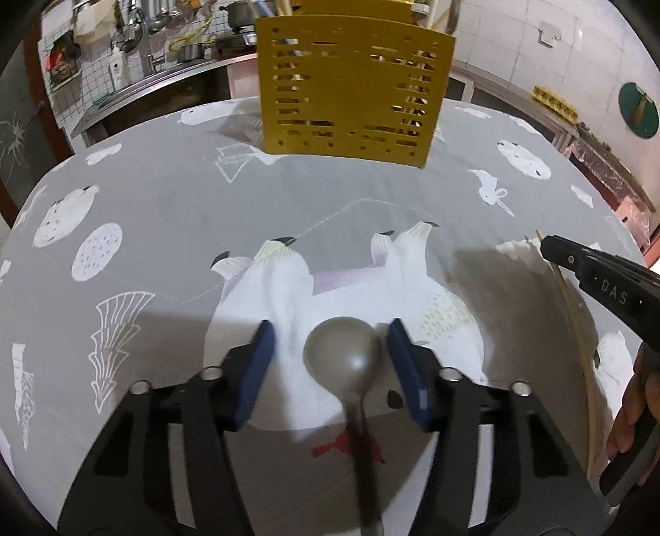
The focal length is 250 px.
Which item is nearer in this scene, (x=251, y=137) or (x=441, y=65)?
(x=441, y=65)

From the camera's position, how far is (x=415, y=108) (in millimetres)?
173

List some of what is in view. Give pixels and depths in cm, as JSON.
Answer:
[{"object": "tablecloth", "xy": [165, 206], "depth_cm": 17.1}, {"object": "yellow utensil caddy", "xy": [351, 91], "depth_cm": 16.7}]

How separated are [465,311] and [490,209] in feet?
0.368

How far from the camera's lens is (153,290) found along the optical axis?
0.425 feet

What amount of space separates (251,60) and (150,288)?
3.364 ft

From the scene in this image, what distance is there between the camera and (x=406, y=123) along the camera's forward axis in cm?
18.6

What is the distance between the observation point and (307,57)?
0.475ft

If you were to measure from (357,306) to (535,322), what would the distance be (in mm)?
124

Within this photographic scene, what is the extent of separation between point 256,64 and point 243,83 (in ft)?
0.326

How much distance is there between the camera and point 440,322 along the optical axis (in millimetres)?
127

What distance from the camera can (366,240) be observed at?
6.23 inches

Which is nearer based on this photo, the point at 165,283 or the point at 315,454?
the point at 315,454

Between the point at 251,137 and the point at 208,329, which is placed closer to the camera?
the point at 208,329

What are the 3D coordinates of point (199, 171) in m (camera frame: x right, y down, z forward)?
(-0.116, -0.082, 0.197)

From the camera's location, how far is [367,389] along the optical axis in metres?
0.106

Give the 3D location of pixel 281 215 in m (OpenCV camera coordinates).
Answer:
(-0.033, -0.032, 0.169)

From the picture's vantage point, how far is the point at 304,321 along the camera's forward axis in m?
0.126
